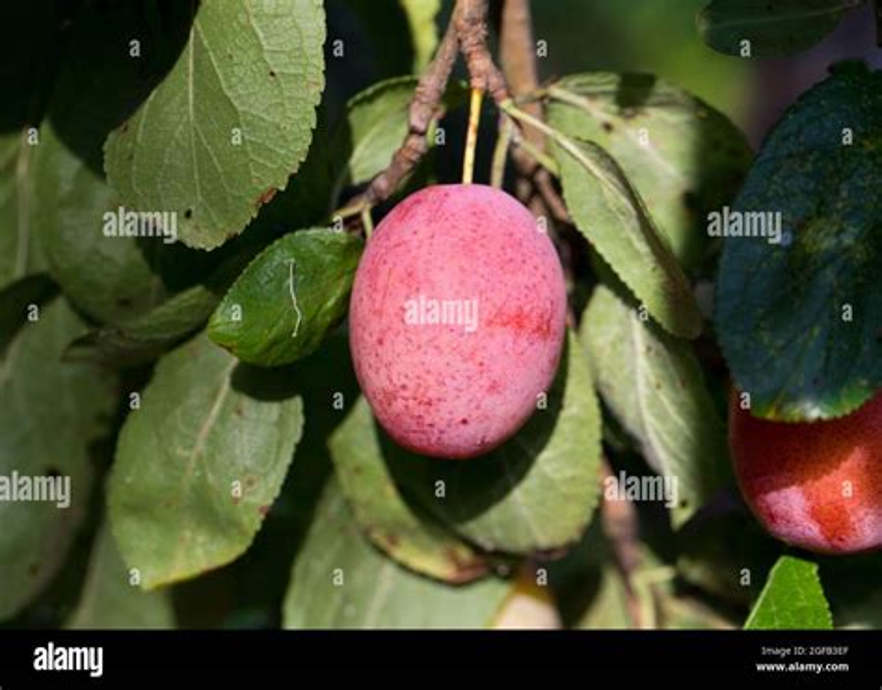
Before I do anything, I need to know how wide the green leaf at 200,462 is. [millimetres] 30 millimetres
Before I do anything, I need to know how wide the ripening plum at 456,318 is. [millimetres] 35 millimetres
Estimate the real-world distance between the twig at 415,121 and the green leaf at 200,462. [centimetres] 7.3 centimetres
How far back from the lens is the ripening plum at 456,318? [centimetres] 36.1 centimetres
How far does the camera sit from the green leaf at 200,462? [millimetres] 404 millimetres
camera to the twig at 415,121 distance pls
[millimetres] 383 millimetres
